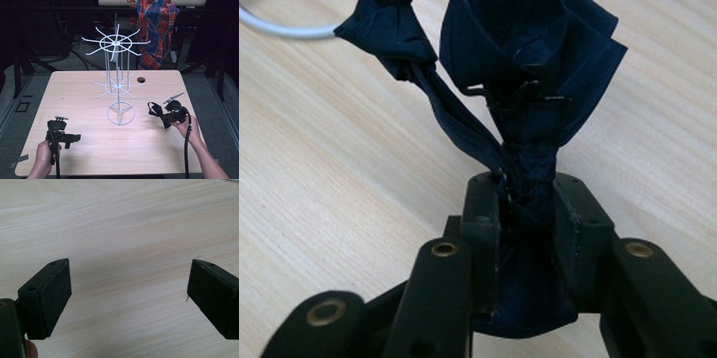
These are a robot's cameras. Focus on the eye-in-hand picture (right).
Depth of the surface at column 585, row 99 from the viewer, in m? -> About 0.084 meters
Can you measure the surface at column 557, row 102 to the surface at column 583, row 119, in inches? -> About 0.4 inches
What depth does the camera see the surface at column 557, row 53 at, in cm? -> About 7.9 centimeters
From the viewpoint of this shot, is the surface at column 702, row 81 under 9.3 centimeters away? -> No
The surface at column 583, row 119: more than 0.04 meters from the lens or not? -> Yes
